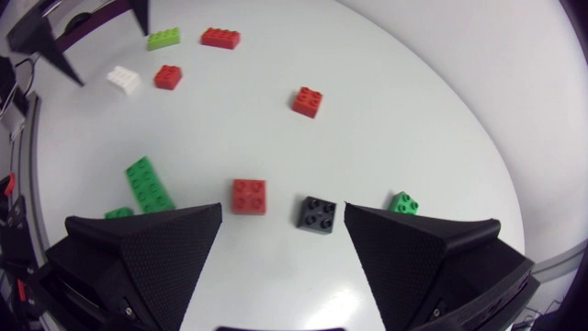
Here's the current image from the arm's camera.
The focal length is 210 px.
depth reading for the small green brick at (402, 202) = 215 millimetres.
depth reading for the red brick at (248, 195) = 190 millimetres.
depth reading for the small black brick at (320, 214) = 194 millimetres.
